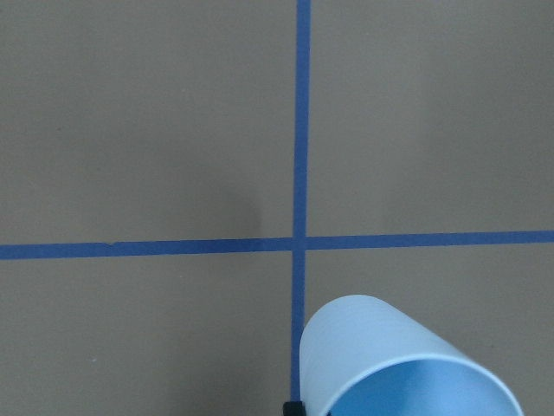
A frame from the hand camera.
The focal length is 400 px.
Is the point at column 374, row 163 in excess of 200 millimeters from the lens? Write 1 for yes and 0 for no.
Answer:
1
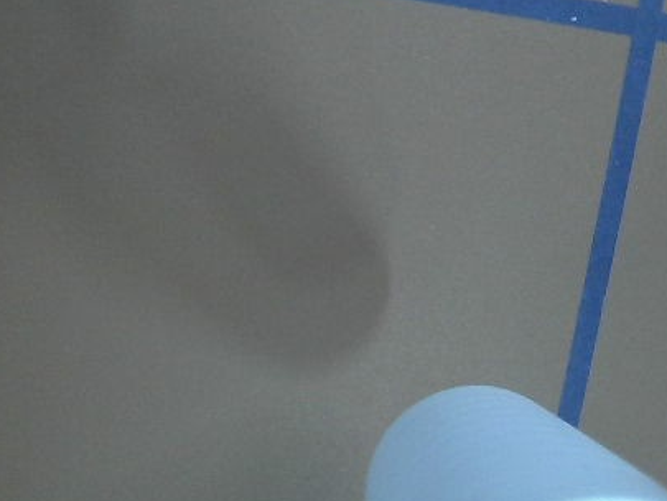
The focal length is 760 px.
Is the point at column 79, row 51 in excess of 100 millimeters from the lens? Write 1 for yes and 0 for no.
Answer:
1
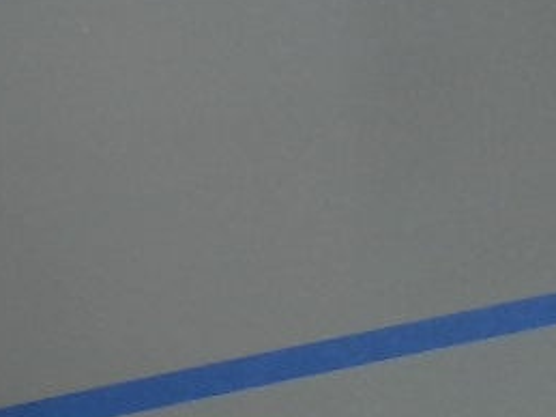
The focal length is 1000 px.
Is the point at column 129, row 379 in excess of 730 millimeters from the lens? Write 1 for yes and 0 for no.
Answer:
0
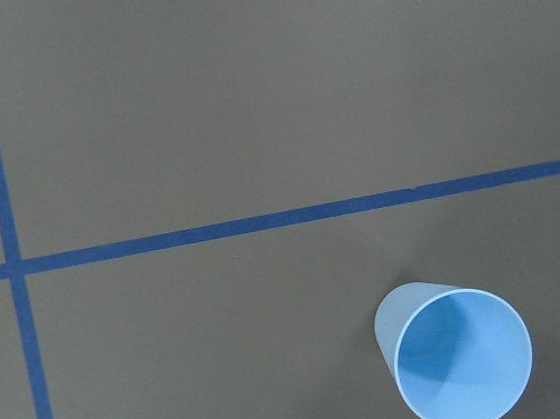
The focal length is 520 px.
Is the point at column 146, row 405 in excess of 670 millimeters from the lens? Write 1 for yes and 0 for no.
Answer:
0
